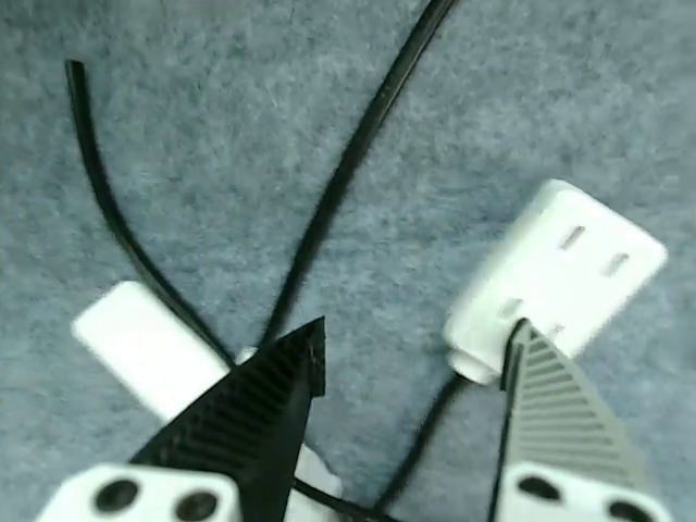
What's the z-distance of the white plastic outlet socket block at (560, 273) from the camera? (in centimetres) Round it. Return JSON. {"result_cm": 12}
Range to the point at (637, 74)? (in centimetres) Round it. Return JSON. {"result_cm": 11}
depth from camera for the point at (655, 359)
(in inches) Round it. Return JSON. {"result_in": 5}
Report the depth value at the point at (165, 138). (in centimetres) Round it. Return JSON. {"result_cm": 14}
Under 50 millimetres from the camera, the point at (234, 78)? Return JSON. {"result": false}
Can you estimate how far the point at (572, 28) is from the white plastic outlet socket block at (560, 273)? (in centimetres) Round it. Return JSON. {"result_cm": 6}
